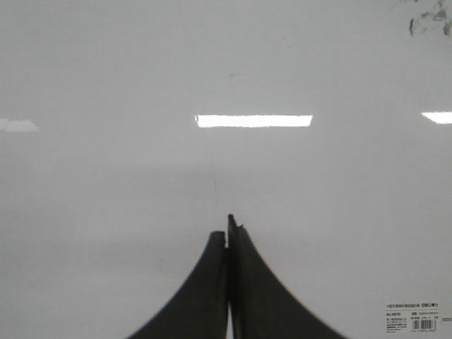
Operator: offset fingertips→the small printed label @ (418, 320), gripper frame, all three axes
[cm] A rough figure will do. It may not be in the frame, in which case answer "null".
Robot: 19 cm to the right; 20 cm down; 17 cm forward
